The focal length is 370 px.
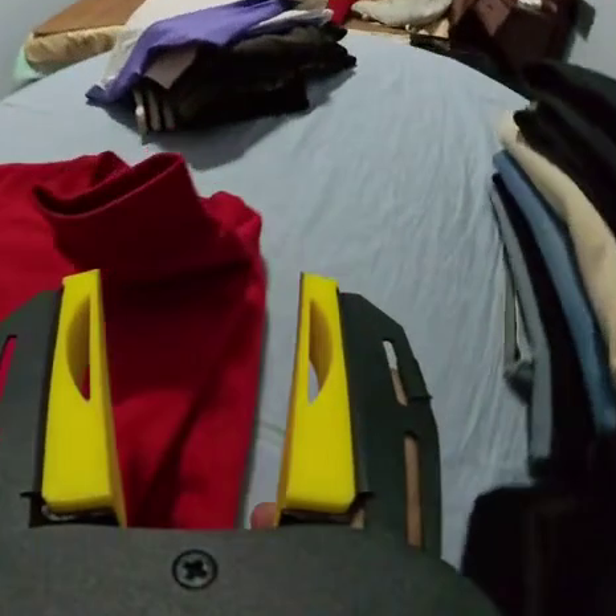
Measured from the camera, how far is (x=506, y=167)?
352 millimetres

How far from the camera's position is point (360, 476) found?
71mm

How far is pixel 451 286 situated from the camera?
0.338m

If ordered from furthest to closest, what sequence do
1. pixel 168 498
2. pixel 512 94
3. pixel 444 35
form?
pixel 444 35 > pixel 512 94 > pixel 168 498

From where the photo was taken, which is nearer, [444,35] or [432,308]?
[432,308]

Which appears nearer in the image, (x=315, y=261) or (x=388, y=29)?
(x=315, y=261)

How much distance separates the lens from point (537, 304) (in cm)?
29.7

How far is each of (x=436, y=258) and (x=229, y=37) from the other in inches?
12.96

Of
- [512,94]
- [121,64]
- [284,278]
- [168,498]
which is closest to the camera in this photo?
[168,498]

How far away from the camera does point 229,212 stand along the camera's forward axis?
314 millimetres

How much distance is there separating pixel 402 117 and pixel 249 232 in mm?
311

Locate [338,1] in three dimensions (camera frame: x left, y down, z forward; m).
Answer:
(-0.211, -1.251, 1.248)

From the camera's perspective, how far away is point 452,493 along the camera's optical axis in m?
0.253

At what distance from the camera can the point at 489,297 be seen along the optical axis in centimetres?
33.7

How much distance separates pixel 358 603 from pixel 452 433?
0.256 m

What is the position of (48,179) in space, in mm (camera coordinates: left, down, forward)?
(304, -157, 350)

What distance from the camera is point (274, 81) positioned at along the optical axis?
42.6 centimetres

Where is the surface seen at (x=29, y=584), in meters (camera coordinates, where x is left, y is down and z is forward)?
(0.037, 0.042, 0.034)

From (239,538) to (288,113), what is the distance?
0.492m

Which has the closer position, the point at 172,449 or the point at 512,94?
the point at 172,449

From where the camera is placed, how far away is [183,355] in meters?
0.262

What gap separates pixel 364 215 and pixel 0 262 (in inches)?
15.24

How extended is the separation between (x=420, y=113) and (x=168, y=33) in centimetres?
34.9
